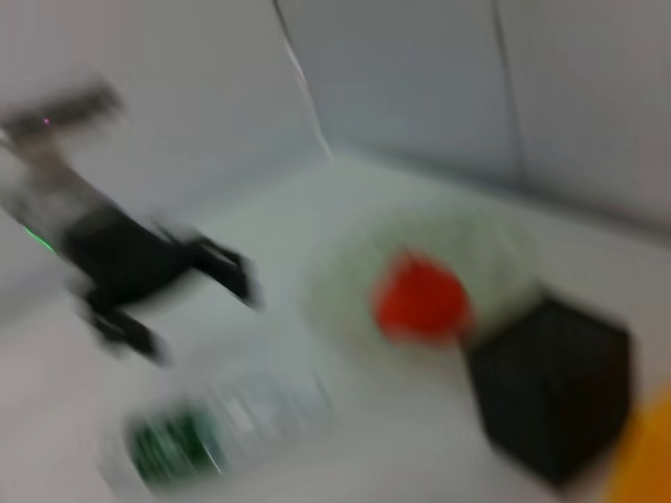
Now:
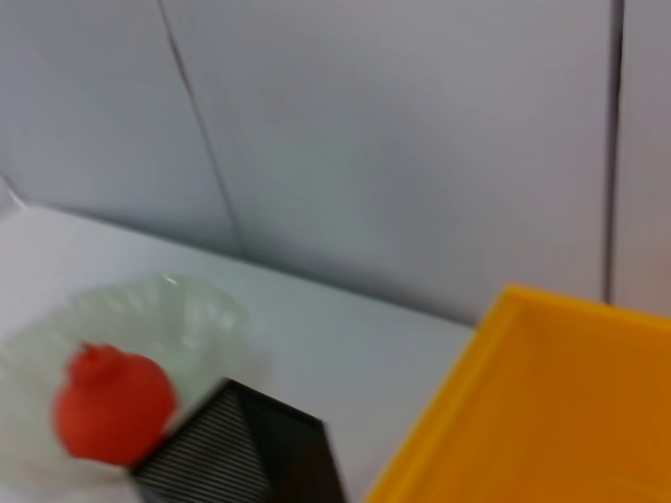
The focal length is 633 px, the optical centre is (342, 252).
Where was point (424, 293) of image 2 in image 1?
out of view
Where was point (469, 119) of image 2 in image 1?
out of view
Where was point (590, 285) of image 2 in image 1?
out of view
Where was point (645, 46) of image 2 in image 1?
out of view
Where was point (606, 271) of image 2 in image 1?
out of view
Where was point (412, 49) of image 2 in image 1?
out of view
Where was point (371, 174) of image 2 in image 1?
out of view
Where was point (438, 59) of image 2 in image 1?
out of view
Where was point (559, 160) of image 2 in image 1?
out of view
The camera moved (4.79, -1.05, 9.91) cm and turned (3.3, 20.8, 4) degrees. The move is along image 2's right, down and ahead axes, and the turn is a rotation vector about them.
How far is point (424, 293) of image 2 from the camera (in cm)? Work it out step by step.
Same point in image 1: out of view, so can't triangulate
Depth by eye ≈ 54.7 cm
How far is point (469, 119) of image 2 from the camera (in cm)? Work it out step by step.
Same point in image 1: out of view, so can't triangulate
Depth by eye ≈ 42.6 cm
